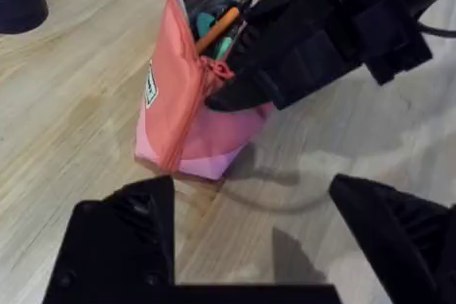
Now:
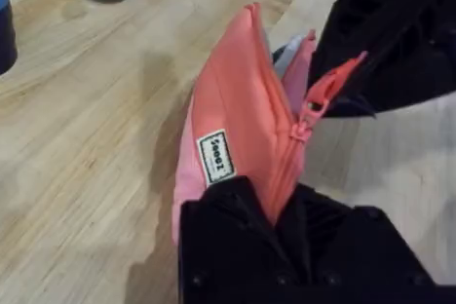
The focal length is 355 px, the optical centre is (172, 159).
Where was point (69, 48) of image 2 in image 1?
[89, 5]
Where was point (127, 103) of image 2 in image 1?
[134, 46]
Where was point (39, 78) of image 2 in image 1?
[65, 29]
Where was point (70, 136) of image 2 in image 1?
[87, 71]
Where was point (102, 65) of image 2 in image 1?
[116, 17]
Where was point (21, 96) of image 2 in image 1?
[51, 43]
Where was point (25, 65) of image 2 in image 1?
[54, 20]
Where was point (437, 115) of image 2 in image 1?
[441, 49]
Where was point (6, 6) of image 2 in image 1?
out of view
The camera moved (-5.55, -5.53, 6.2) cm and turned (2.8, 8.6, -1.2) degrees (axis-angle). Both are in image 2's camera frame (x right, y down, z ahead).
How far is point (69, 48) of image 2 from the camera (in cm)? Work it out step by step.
In image 1: (89, 5)
Lens distortion: small
Without the rotation = (89, 5) rotated by (-2.8, -8.6, 1.2) degrees = (36, 16)
Disparity in x = 36 - 69 = -33 px
Pixels from centre = 36 - 172 = -136 px
Depth = (focal length * move right - pixels from centre * move ahead) / disparity = (355 * (-5.55) - (-136) * 6.2) / (-33) = (-1970.25 - (-843.2)) / (-33) = -1127.05 / (-33) = 34.2 cm
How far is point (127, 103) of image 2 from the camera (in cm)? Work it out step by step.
In image 1: (134, 46)
Lens distortion: small
Without the rotation = (134, 46) rotated by (-2.8, -8.6, 1.2) degrees = (82, 61)
Disparity in x = 82 - 127 = -45 px
Pixels from centre = 82 - 172 = -90 px
Depth = (focal length * move right - pixels from centre * move ahead) / disparity = (355 * (-5.55) - (-90) * 6.2) / (-45) = (-1970.25 - (-558)) / (-45) = -1412.25 / (-45) = 31.4 cm
